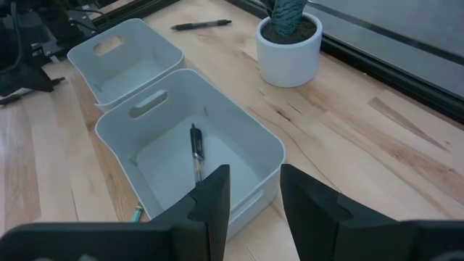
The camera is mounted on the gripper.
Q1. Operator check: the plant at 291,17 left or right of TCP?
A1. Right.

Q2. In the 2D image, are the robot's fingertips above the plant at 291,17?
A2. No.

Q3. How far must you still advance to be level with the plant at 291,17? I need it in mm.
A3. It's 240 mm.

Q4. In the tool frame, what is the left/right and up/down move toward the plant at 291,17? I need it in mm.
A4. Shift 65 mm to the right and 88 mm up.

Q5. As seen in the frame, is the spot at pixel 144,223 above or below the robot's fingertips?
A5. The spot at pixel 144,223 appears below the robot's fingertips in the frame.

